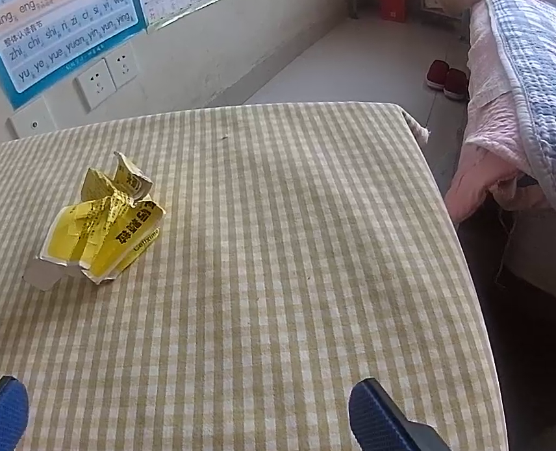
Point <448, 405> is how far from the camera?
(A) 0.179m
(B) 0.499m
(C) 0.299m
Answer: A
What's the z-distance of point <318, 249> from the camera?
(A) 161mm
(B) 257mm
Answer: B
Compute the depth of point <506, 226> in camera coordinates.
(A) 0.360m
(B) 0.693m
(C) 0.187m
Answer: A
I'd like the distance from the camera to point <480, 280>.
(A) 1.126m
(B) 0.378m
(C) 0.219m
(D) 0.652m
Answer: B
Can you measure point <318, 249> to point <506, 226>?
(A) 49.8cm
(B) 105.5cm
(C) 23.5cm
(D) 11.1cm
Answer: C
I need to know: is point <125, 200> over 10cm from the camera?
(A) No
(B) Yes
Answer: B
